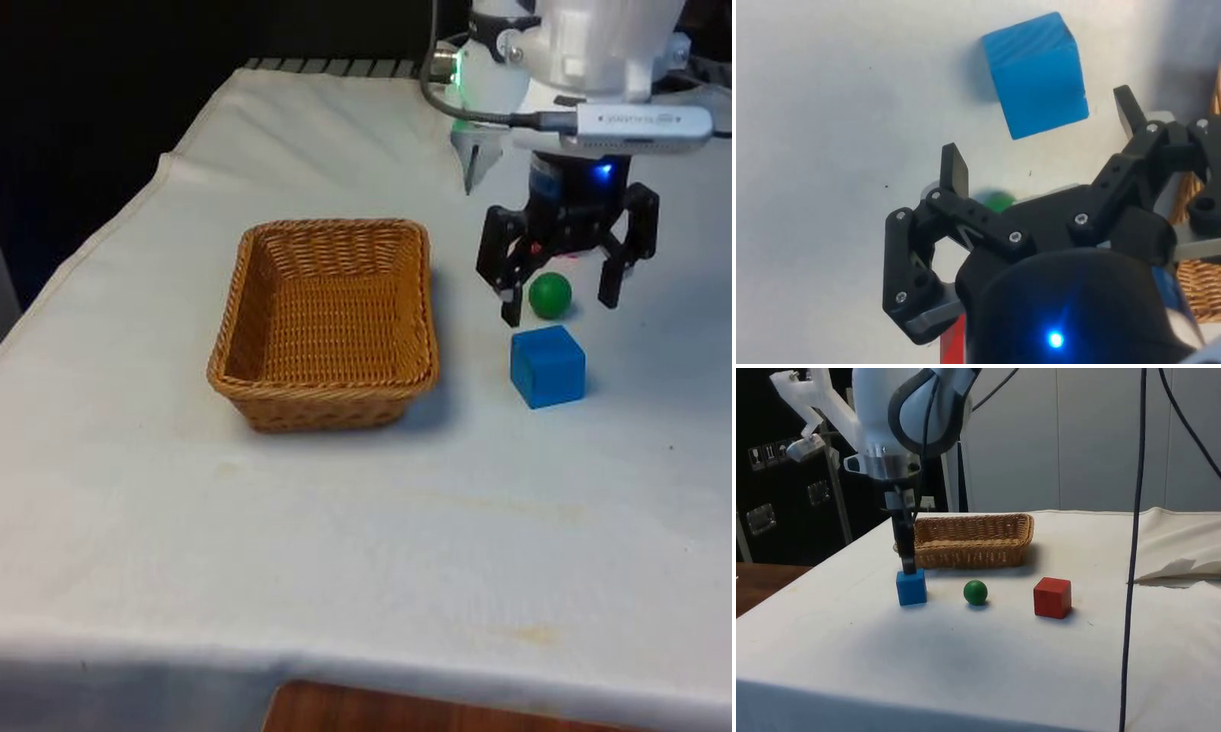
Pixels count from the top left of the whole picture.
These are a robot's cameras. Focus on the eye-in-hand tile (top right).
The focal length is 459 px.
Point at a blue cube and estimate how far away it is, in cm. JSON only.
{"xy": [1036, 74], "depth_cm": 25.8}
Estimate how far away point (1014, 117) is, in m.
0.27
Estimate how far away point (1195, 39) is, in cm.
30.3
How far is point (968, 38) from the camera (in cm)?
29.3
